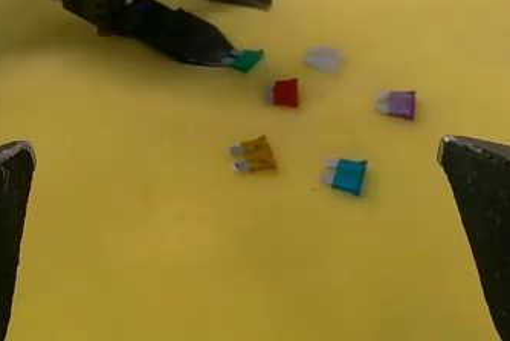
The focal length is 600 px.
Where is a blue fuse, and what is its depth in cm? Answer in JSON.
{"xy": [345, 175], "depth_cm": 26.6}
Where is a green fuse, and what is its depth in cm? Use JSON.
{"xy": [243, 60], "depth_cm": 33.0}
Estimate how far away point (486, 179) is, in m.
0.091
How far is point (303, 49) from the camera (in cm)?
33.9
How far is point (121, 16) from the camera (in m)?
0.335
